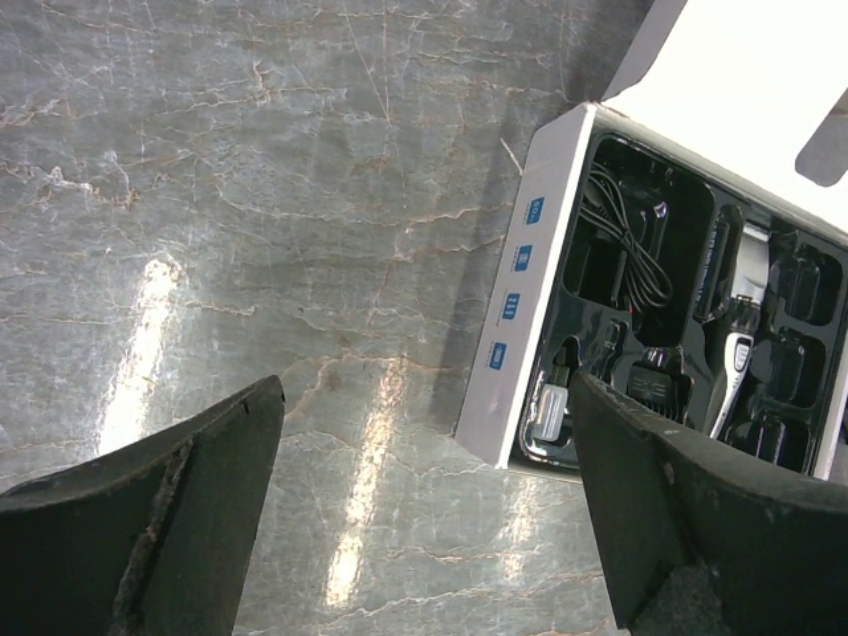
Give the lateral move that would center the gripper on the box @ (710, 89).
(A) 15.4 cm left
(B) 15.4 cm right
B
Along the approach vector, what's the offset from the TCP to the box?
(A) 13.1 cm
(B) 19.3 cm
B
